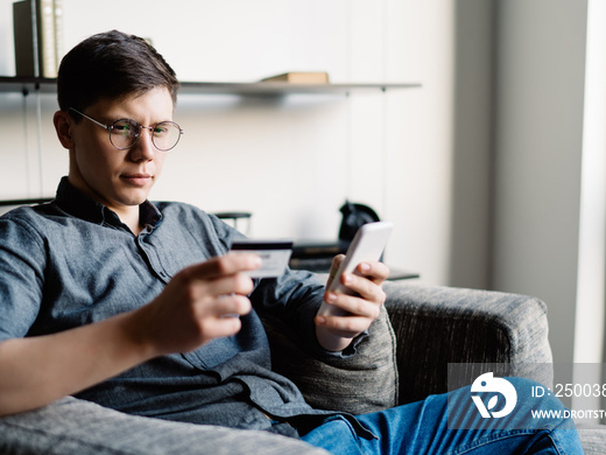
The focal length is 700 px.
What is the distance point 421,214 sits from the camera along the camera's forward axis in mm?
2926

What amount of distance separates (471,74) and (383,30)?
0.48 metres

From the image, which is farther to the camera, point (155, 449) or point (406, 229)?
point (406, 229)

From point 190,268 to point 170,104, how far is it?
1.83 ft

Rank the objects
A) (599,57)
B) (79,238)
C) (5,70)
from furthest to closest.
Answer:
(599,57), (5,70), (79,238)

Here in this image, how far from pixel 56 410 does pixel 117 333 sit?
5.1 inches

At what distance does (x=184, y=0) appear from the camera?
7.68ft

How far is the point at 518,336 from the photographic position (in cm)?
147

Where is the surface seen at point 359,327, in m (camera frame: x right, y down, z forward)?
(0.10, 0.17, 1.21)

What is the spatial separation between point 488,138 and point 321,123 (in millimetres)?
842

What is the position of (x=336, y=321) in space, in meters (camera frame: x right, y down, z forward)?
(0.06, 0.16, 1.18)

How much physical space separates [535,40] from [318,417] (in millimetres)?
2111

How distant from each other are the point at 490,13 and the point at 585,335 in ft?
4.51

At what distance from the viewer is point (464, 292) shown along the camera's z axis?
167 centimetres

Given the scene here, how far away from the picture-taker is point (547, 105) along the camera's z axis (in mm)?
2766

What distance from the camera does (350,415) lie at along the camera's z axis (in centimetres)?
125

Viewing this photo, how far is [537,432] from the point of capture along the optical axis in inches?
48.2

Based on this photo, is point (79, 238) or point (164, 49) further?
point (164, 49)

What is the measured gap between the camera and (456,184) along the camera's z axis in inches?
118

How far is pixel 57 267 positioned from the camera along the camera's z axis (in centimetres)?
114

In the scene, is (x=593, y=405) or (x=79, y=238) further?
(x=593, y=405)

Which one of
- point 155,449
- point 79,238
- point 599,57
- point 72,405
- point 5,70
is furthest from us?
point 599,57

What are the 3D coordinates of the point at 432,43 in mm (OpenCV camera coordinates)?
(527, -747, 2874)
